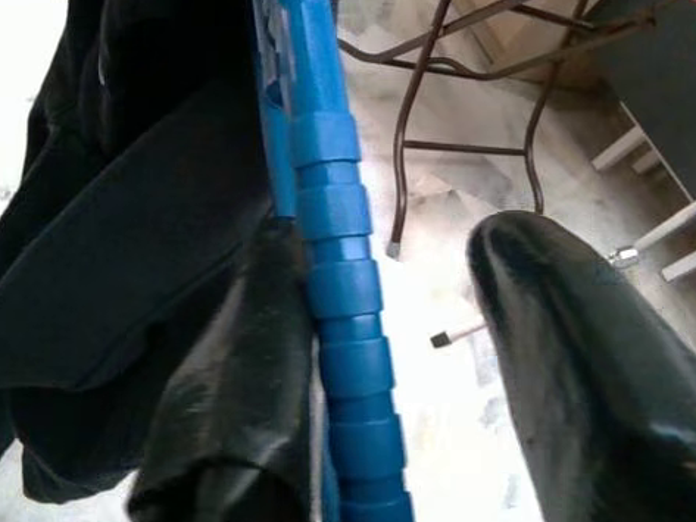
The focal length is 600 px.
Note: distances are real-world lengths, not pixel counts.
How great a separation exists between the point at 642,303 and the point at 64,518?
0.80 metres

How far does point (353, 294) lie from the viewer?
0.08 m

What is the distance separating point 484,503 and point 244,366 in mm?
1047

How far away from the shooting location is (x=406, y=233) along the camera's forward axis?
126.1 centimetres

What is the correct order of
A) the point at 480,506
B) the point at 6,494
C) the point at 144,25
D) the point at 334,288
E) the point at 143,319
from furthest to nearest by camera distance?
the point at 480,506
the point at 6,494
the point at 143,319
the point at 144,25
the point at 334,288

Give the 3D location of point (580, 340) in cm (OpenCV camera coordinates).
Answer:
(2.5, 0.8, 6.6)

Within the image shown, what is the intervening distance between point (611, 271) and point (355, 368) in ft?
0.12

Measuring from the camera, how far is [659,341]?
0.07 meters

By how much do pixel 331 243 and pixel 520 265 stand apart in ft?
0.09

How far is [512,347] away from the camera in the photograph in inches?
3.46

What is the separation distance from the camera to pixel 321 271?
0.272 feet

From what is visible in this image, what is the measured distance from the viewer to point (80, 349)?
0.690ft

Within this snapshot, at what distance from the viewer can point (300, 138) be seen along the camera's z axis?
89 mm

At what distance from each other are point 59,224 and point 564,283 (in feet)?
0.52

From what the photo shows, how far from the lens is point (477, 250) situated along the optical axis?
10.1 centimetres

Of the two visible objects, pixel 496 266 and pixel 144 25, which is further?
pixel 144 25

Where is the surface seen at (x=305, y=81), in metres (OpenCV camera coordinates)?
(-0.007, -0.028, 0.093)

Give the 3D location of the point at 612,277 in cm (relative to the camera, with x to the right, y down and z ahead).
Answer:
(3.3, 0.2, 7.7)

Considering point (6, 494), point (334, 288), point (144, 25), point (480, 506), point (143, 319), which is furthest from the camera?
point (480, 506)

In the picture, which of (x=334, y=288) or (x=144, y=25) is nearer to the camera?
(x=334, y=288)

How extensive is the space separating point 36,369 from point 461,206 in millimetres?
1265

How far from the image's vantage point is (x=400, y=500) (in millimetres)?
84

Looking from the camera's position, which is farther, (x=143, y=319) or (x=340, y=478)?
(x=143, y=319)
